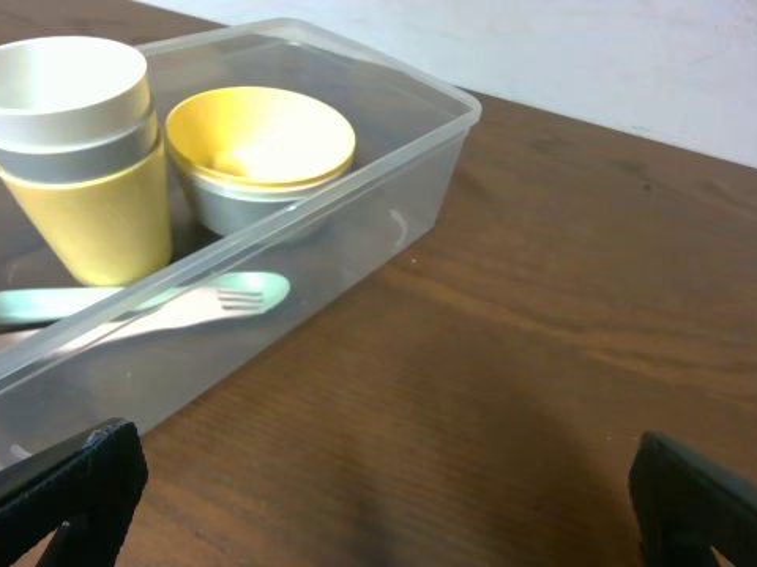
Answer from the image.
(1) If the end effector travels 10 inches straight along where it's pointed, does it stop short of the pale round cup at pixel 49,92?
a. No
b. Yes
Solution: a. No
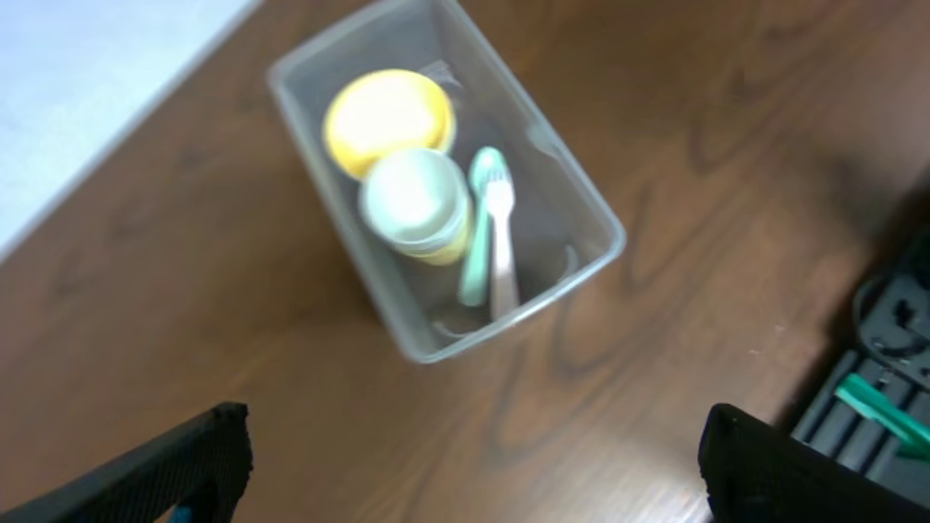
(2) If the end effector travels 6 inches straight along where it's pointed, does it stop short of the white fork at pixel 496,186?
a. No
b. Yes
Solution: b. Yes
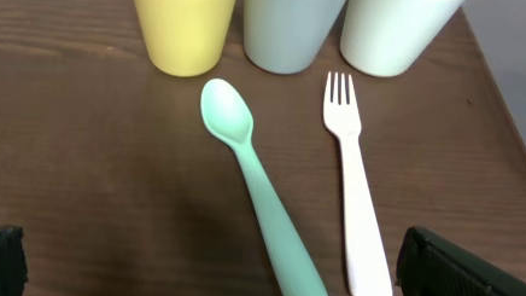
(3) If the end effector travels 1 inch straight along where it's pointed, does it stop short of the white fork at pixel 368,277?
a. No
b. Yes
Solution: b. Yes
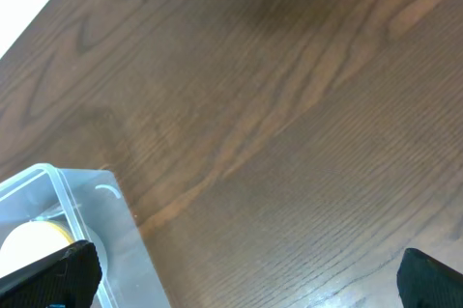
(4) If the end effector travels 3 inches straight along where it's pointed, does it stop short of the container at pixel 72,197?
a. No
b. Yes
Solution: b. Yes
